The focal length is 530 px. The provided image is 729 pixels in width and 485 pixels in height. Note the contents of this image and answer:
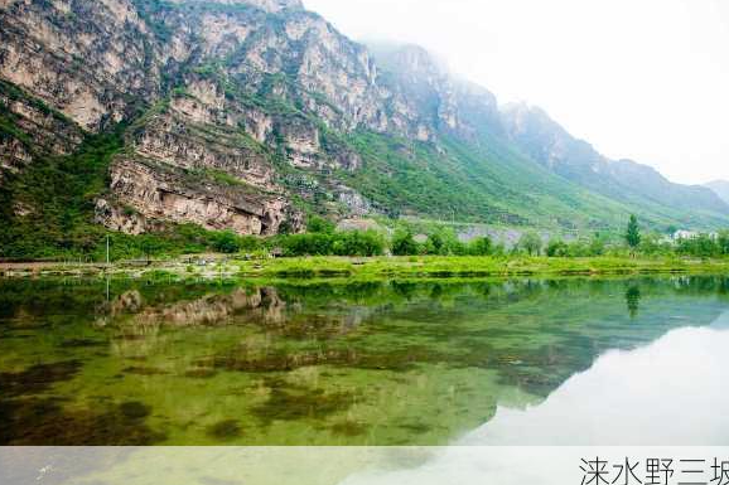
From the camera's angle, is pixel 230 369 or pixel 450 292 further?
pixel 450 292

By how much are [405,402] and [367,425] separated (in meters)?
2.31

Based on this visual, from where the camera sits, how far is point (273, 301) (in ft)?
144

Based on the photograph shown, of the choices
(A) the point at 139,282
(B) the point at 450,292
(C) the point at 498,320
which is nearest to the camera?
(C) the point at 498,320

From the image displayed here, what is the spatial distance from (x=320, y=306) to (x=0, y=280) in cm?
5443

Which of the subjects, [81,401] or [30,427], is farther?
[81,401]

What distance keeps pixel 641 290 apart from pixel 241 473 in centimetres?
5427

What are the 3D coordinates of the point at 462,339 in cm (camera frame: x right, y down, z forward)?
(479, 477, 2611)

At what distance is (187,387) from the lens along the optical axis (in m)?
16.8

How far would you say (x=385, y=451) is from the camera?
11.6 metres

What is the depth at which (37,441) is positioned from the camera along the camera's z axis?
1187 centimetres

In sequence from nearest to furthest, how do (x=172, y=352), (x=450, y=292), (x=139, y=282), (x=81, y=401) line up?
1. (x=81, y=401)
2. (x=172, y=352)
3. (x=450, y=292)
4. (x=139, y=282)

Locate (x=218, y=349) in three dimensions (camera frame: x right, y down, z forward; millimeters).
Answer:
(-6383, 4707, 23312)

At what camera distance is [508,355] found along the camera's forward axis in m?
22.1

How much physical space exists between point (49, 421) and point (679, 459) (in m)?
14.9

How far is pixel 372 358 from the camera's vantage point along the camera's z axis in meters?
21.6

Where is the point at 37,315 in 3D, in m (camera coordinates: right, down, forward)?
(-21.96, 4.92, 35.63)

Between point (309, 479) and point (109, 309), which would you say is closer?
point (309, 479)

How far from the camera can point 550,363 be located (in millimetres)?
20656

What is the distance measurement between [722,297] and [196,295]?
1867 inches

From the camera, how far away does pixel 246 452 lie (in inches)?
445

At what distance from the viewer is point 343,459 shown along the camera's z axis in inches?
442

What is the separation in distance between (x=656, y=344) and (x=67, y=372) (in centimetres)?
2530
